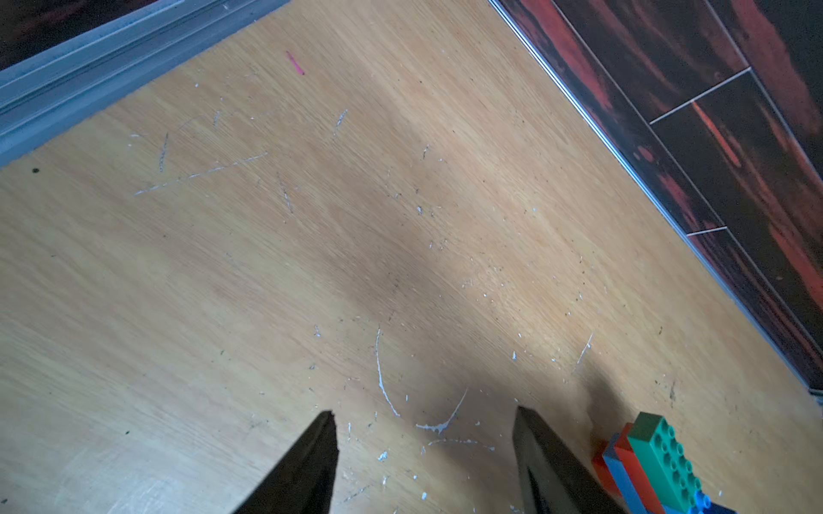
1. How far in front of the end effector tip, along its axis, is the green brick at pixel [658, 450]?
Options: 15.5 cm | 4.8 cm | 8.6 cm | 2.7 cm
8.6 cm
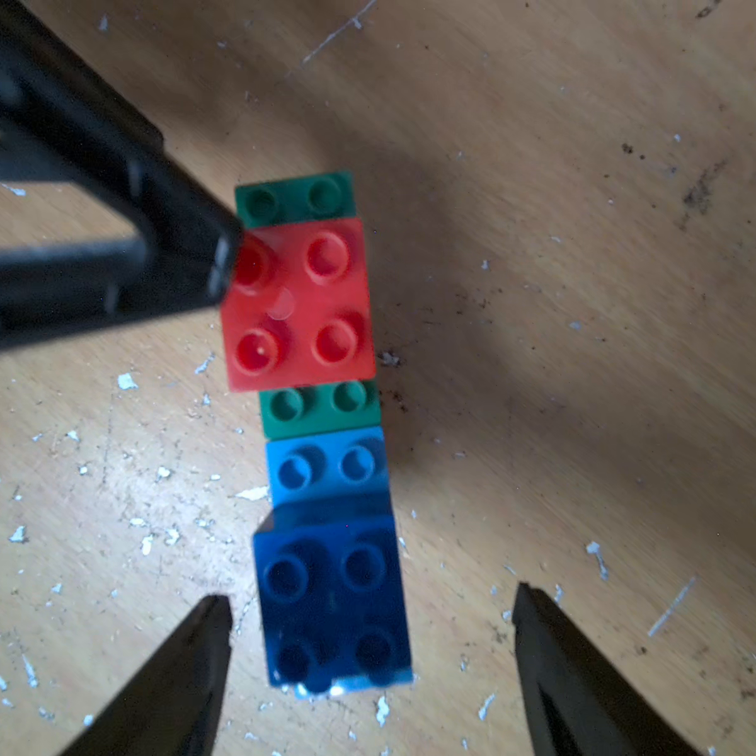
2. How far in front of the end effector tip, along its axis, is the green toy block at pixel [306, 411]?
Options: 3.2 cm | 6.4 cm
3.2 cm
